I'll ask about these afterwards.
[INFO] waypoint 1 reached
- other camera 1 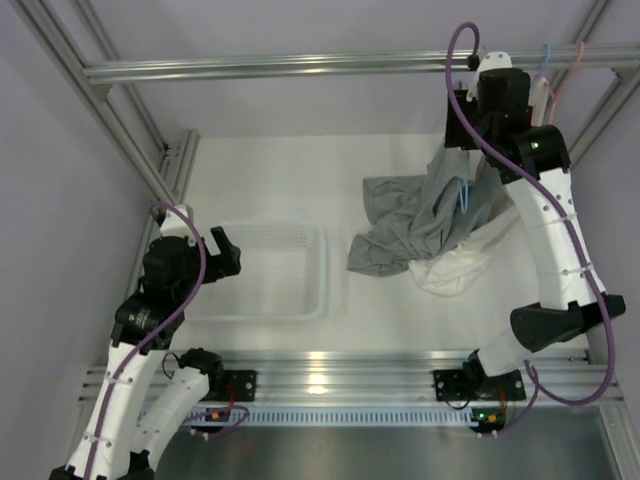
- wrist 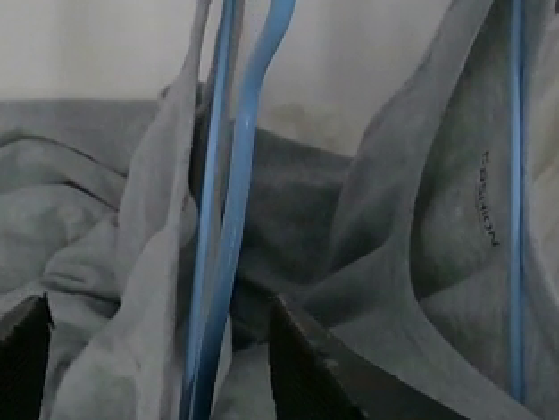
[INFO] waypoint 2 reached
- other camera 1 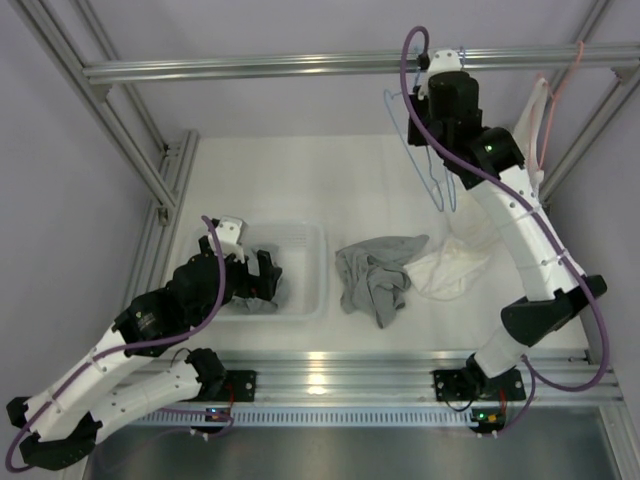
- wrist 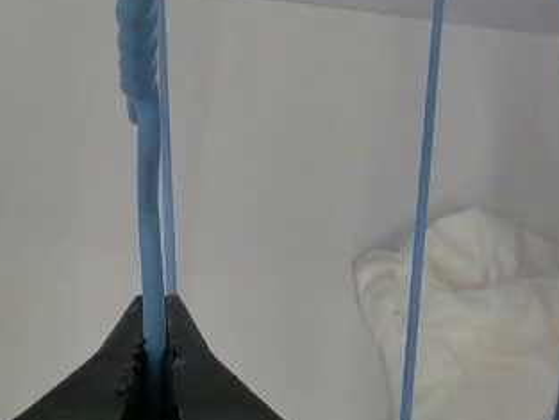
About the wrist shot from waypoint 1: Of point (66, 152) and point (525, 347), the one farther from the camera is point (66, 152).
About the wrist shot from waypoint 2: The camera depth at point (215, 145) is 573 mm.
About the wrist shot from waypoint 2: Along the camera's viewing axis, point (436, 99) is 609 mm out.
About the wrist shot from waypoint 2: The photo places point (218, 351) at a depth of 521 mm.
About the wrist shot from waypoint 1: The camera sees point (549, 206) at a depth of 349 mm.
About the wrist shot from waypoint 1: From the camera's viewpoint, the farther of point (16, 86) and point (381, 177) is point (16, 86).
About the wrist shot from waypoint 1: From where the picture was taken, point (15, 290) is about 479 mm away.
